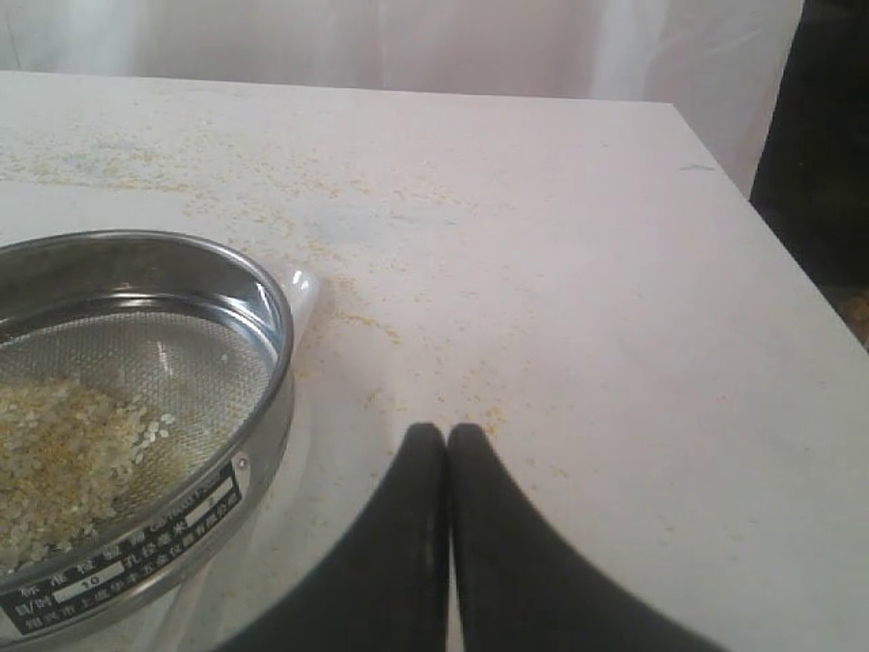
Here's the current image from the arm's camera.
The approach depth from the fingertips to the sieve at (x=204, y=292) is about 9.8 inches.
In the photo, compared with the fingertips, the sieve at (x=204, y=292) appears higher.
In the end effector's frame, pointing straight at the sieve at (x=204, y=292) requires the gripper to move down.
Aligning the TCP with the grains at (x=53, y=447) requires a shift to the left.
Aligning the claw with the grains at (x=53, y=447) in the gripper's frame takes 6.6 inches to the left and 3.7 inches down.
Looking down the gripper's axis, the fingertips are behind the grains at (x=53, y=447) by 6.2 inches.
